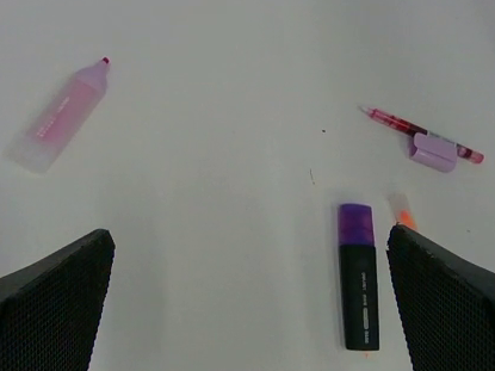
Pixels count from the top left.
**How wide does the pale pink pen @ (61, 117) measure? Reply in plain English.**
It's about 29 mm across.

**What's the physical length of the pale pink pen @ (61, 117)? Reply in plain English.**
That's around 100 mm.

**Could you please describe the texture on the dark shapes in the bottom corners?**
Fine, closely spaced ridges or mesh

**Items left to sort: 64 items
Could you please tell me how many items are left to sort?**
There are 64 items left to sort.

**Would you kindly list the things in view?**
Pink marker, thin red-pink pen, small purple object, black marker with purple end, orange item, gripper fingers

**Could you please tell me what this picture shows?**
Several pens or markers and a small purple object lie on a pale surface, with two dark gripper fingers reaching in from the lower corners.

